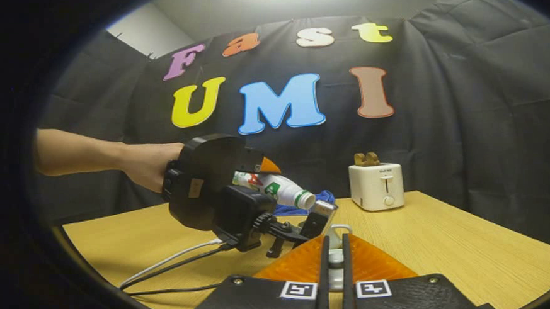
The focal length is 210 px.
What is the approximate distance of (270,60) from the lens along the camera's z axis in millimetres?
882

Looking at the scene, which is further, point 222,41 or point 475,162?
point 222,41

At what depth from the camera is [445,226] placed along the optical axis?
26.6 cm

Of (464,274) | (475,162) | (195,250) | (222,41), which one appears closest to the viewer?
(464,274)

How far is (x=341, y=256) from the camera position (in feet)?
0.324

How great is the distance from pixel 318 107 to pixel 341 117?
0.340 feet

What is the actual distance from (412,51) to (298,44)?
0.550 m

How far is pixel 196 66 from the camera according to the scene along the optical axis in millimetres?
1019

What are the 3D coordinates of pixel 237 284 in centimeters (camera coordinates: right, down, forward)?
(-2.1, 6.3, 6.9)

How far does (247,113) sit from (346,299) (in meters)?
0.868

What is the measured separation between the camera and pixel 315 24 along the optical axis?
0.843 metres

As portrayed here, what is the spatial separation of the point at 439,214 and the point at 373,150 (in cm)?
40.2

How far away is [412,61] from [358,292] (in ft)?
3.121

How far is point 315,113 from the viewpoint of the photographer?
30.19 inches

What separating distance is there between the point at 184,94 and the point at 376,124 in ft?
3.223

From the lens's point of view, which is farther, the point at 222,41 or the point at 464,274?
the point at 222,41

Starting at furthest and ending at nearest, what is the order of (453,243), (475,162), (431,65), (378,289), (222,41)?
(222,41)
(431,65)
(475,162)
(453,243)
(378,289)

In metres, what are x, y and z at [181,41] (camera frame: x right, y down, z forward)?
(-0.968, -1.175, 1.425)

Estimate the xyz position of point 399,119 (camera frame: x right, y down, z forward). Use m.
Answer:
(0.480, -0.165, 0.664)

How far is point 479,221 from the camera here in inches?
8.56

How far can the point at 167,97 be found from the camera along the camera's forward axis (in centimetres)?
102.0

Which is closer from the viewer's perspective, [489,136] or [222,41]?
[489,136]

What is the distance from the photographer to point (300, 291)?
63 millimetres
